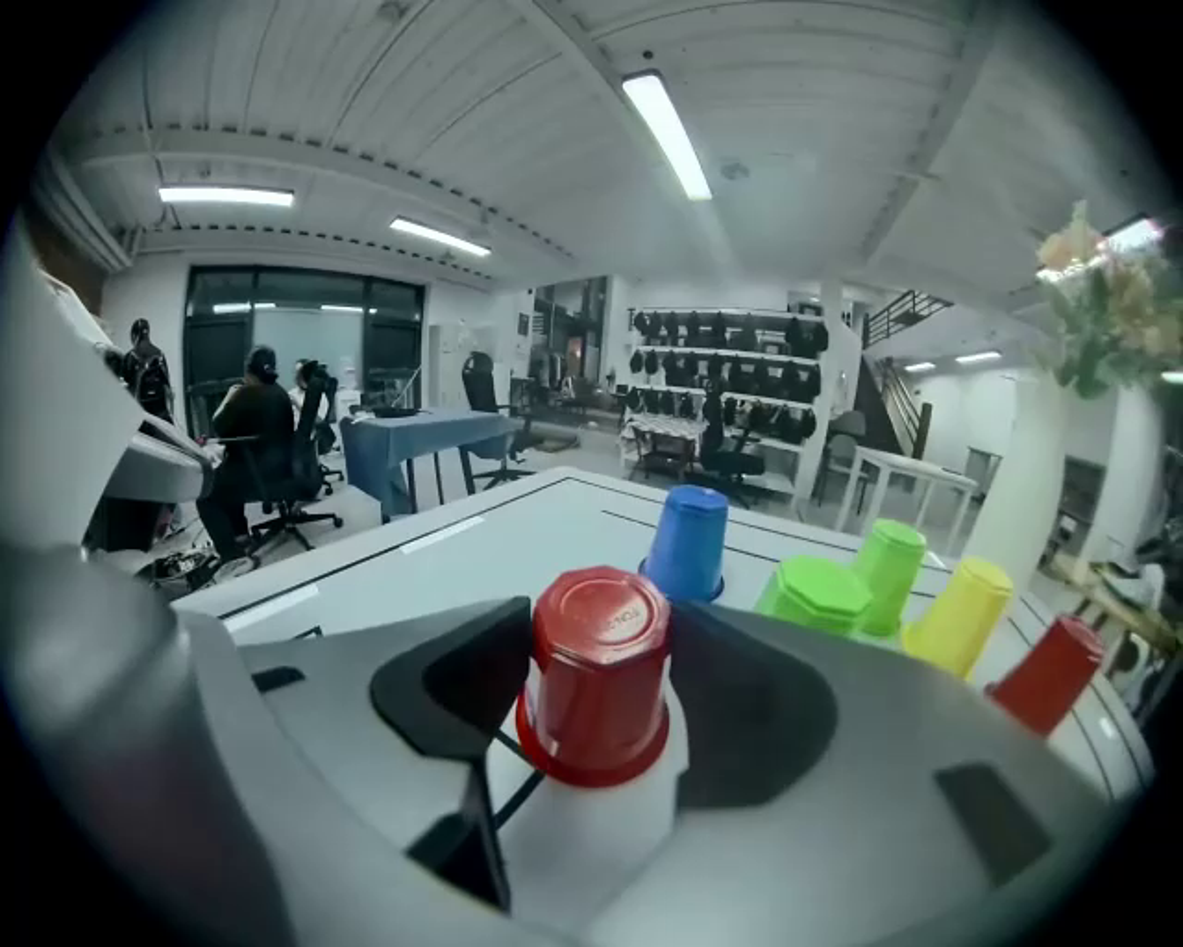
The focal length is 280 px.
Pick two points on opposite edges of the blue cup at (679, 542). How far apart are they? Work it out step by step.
Real size ≈ 5.3 cm
Edges: (653, 541), (723, 546)
Size in pixels = √((723 - 653)² + (546 - 541)²) = 70 px
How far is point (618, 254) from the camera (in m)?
3.466
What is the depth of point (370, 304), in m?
3.168
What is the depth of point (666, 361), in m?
2.876
